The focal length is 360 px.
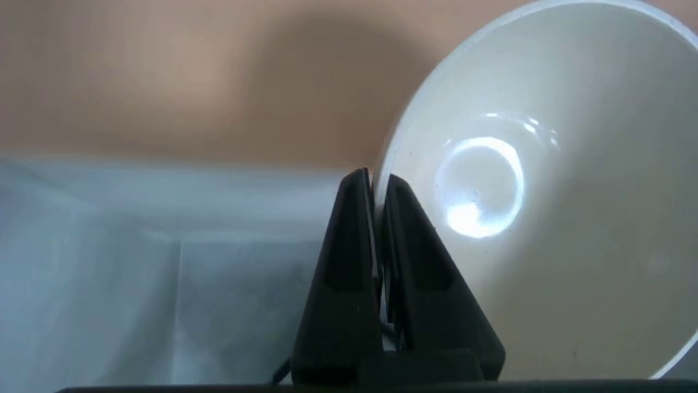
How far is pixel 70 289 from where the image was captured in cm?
40.6

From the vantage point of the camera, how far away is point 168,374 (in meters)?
0.81

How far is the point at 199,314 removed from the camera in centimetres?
87.5

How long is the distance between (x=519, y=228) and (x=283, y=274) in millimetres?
821

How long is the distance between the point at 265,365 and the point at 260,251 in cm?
28.4

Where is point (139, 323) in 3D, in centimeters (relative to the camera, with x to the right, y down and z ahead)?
(-36.3, 21.2, 61.0)

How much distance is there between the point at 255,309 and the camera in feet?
2.99

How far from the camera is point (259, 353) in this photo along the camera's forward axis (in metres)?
0.89

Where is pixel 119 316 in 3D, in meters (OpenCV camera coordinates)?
(-0.345, 0.173, 0.531)

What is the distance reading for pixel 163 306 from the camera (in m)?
0.75

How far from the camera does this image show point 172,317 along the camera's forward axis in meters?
0.83

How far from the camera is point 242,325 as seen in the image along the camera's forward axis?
0.90 m

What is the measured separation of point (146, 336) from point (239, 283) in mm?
281

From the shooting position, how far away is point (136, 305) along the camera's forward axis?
1.962 ft

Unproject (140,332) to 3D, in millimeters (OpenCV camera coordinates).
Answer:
(-366, 230, 619)
